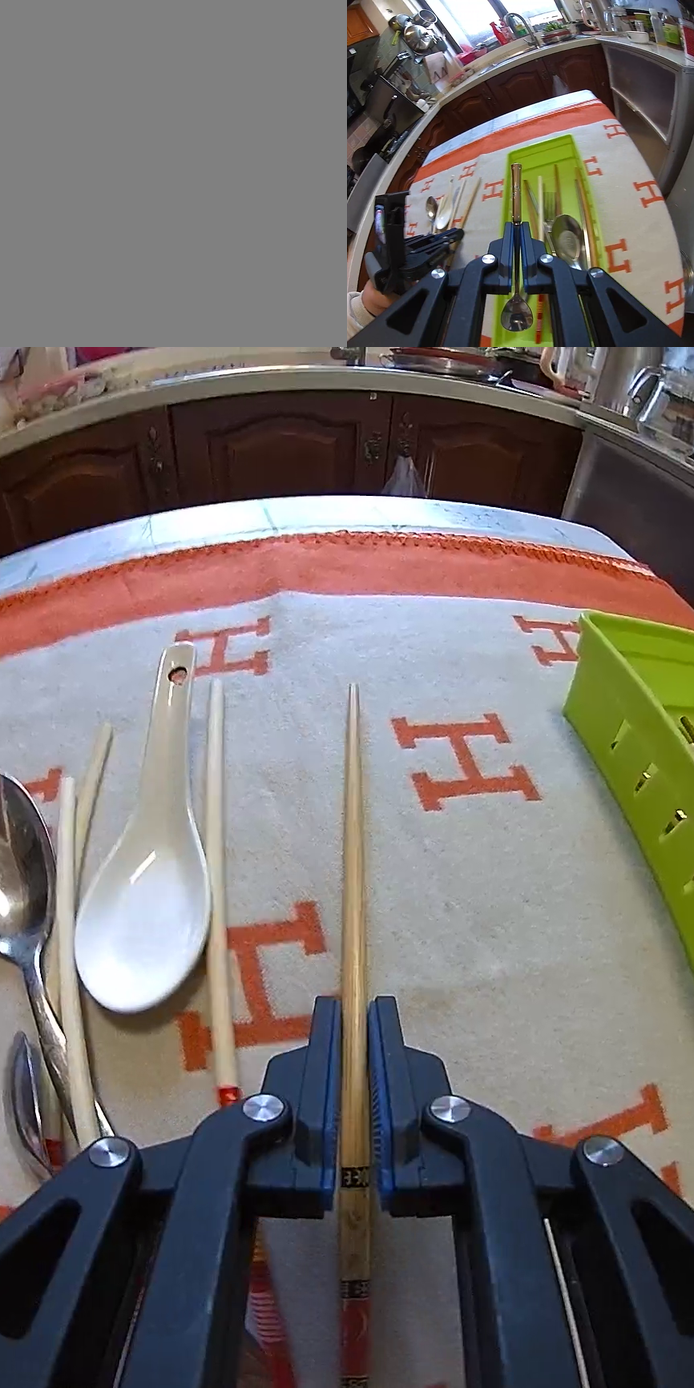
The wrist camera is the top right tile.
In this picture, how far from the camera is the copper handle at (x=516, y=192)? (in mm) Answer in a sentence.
In camera coordinates, the copper handle at (x=516, y=192) has a depth of 122 mm.

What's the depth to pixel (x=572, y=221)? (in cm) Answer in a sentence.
The z-distance from the camera to pixel (x=572, y=221) is 19.1 cm.

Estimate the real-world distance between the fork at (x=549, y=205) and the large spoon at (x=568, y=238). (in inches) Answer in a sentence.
As the crow flies, the fork at (x=549, y=205) to the large spoon at (x=568, y=238) is 2.5 in.

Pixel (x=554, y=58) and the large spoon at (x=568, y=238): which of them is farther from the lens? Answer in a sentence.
For pixel (x=554, y=58) versus the large spoon at (x=568, y=238), the deeper object is pixel (x=554, y=58).

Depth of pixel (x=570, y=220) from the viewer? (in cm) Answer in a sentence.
The camera sees pixel (x=570, y=220) at a depth of 19.3 cm.

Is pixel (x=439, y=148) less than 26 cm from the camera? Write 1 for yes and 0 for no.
0

